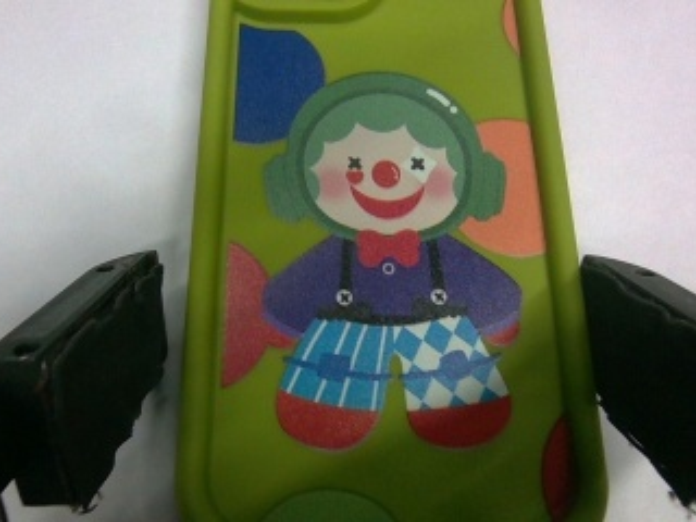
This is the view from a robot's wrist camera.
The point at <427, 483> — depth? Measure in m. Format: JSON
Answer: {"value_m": 0.08}
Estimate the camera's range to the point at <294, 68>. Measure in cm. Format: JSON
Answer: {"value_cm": 10}
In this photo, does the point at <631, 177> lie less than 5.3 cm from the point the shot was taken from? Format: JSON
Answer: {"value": false}
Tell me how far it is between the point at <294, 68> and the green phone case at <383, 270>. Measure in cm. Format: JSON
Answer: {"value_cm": 5}
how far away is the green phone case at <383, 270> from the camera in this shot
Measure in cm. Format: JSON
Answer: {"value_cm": 9}
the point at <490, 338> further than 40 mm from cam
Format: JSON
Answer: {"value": true}
